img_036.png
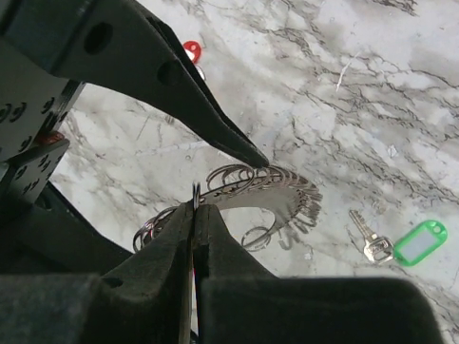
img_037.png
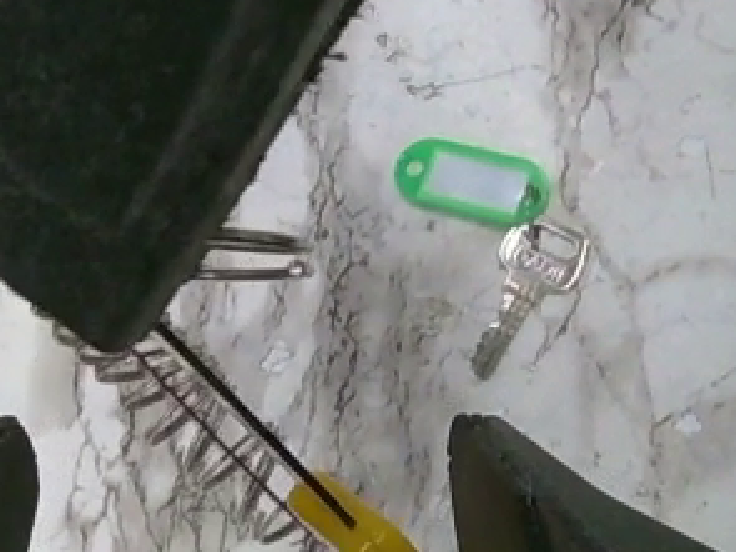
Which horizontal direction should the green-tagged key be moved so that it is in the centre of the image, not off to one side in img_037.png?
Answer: Left
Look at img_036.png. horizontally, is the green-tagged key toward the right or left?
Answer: Right
